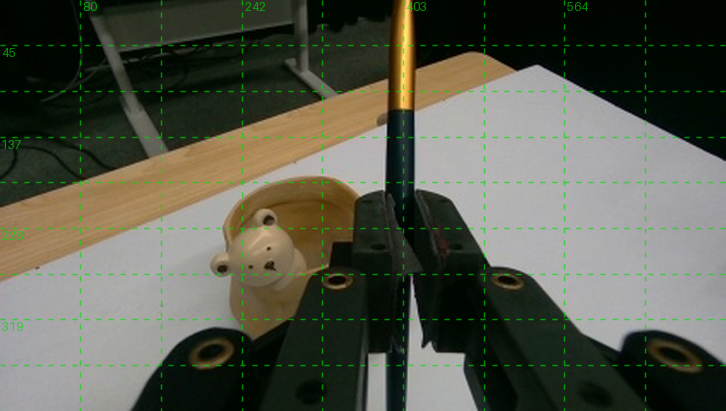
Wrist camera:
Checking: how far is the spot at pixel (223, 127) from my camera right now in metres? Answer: The spot at pixel (223, 127) appears at a camera distance of 1.481 m.
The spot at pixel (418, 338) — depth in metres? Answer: The scene depth at the spot at pixel (418, 338) is 0.243 m.
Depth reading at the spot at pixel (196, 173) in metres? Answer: The spot at pixel (196, 173) is at a depth of 0.355 m.
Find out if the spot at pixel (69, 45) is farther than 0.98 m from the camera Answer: Yes.
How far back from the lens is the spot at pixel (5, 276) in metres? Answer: From the look of it, the spot at pixel (5, 276) is 0.267 m from the camera.
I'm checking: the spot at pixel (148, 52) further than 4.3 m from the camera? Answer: No.
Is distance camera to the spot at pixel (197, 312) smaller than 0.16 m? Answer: No.
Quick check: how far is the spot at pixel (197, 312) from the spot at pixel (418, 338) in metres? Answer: The distance from the spot at pixel (197, 312) to the spot at pixel (418, 338) is 0.145 m.
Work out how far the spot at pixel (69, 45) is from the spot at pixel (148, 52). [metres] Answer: The distance separating the spot at pixel (69, 45) and the spot at pixel (148, 52) is roughly 0.300 m.
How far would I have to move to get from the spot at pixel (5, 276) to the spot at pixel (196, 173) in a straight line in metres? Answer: Going straight from the spot at pixel (5, 276) to the spot at pixel (196, 173) covers 0.155 m.
